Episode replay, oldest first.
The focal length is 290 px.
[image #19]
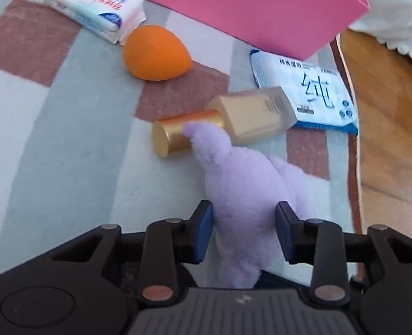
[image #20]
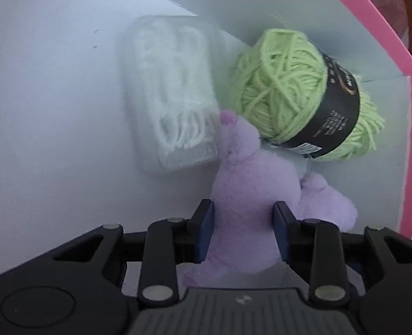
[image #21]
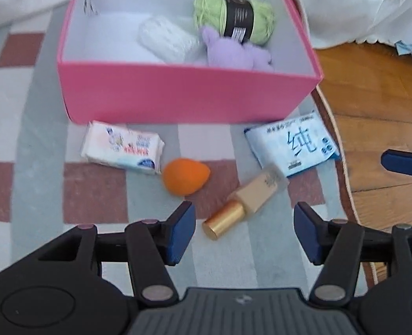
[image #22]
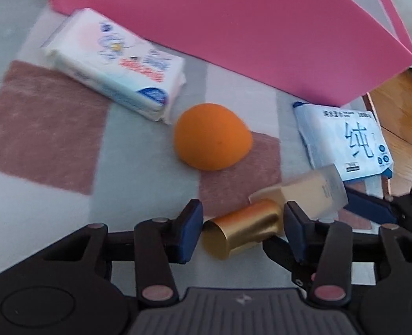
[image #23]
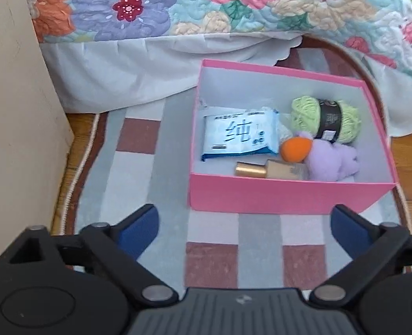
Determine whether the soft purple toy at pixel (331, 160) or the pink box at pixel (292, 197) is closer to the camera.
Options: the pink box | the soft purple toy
the pink box
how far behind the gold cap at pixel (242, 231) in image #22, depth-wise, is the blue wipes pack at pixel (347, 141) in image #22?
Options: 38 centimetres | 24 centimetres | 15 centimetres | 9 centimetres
9 centimetres
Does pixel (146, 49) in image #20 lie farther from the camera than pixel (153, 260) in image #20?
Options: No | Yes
Yes
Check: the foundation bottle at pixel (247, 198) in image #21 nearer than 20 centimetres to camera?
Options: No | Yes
No
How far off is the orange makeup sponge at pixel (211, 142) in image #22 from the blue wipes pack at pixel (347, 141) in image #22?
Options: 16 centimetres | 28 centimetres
16 centimetres
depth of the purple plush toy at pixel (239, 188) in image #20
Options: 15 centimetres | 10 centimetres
15 centimetres
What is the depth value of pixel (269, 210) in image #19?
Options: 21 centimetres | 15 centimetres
15 centimetres
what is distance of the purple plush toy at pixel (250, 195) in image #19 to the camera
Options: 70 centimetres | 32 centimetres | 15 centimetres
15 centimetres
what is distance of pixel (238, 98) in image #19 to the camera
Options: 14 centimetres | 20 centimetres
20 centimetres
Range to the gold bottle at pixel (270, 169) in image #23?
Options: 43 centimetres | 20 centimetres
43 centimetres
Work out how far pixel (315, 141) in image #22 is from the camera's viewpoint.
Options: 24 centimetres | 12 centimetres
24 centimetres
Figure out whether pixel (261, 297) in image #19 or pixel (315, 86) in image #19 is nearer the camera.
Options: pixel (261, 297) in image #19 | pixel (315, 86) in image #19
pixel (261, 297) in image #19
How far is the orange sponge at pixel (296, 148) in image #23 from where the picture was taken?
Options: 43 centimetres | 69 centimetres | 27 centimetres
43 centimetres
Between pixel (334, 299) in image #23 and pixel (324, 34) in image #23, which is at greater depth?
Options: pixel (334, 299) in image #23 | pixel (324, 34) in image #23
pixel (324, 34) in image #23
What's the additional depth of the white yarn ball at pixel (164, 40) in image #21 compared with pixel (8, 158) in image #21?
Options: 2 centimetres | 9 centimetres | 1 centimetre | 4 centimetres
9 centimetres
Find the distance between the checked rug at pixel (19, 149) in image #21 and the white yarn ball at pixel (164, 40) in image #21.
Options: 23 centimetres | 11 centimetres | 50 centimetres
23 centimetres
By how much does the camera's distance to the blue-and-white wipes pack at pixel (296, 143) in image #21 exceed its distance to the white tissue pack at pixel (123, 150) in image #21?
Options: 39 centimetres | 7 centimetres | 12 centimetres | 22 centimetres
7 centimetres
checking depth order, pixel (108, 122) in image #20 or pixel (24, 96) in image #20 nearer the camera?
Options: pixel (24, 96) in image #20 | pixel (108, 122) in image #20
pixel (24, 96) in image #20
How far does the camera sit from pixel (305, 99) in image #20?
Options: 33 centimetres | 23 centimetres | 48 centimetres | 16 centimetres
16 centimetres
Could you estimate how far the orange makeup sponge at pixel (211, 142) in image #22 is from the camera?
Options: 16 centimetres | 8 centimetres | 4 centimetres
16 centimetres
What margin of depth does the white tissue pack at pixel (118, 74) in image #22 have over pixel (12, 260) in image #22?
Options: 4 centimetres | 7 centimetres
4 centimetres
